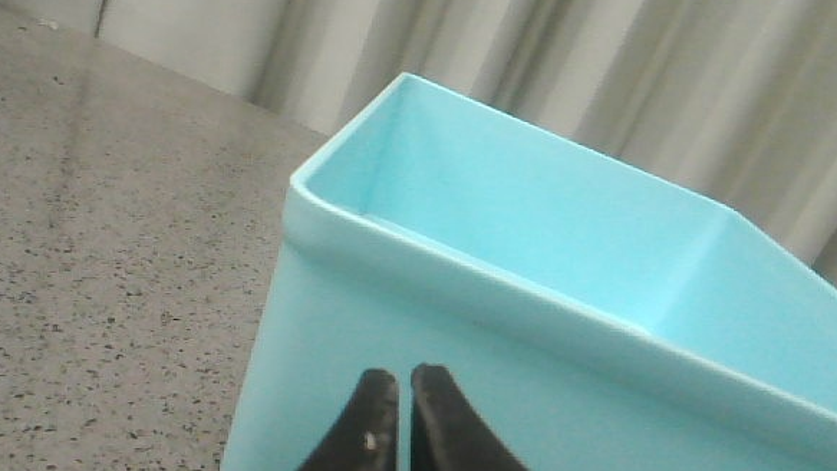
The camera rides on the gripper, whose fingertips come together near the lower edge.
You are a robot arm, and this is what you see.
How far ahead of the fingertips, in the direction they point, is the blue box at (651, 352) in inches? Roughly is fine. Digits only.
2
Does the blue box sit on the left-hand side of the gripper in this picture? (yes/no)
No.
